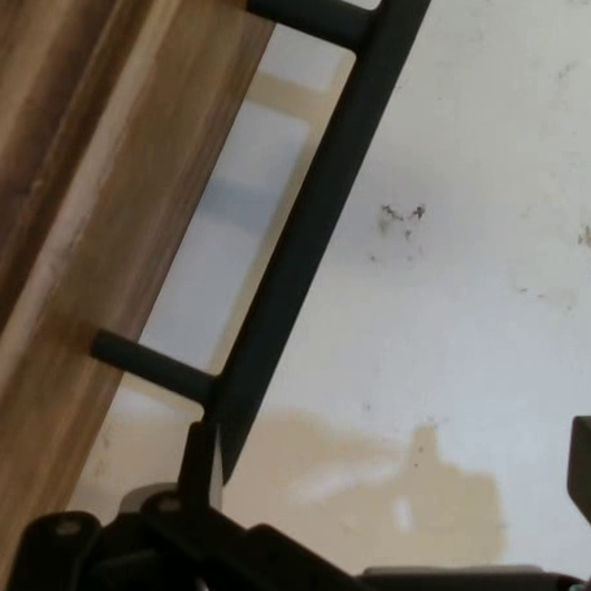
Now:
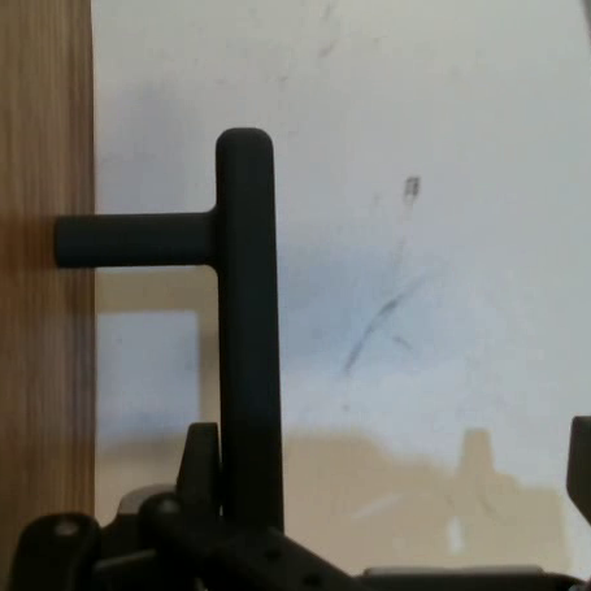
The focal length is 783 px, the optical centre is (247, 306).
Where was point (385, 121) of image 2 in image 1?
out of view
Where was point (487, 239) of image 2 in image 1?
out of view
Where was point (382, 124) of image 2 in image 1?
out of view
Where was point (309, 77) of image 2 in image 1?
out of view
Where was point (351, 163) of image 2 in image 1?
out of view
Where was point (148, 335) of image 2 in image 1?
out of view
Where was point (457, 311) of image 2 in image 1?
out of view
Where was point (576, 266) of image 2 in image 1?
out of view
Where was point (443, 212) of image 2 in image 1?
out of view
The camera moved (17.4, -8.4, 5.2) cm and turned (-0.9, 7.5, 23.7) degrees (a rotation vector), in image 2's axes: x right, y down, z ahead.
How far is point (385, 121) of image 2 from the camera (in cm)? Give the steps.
Same point in image 1: out of view, so can't triangulate
Estimated depth ≈ 26.9 cm
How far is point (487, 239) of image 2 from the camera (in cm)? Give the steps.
Same point in image 1: out of view, so can't triangulate
Estimated depth ≈ 26.3 cm
